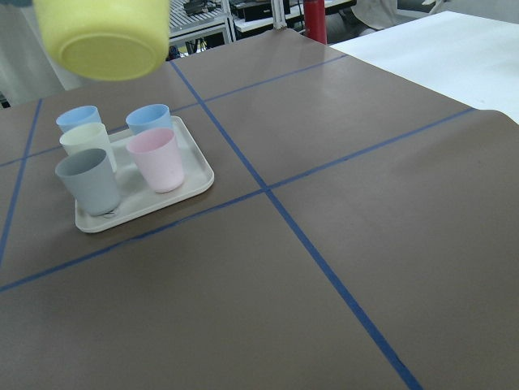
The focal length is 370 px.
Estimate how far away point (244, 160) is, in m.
0.65
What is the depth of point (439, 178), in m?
0.52
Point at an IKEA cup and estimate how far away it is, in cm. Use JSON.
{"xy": [154, 115], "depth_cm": 68.6}
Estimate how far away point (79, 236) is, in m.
0.56
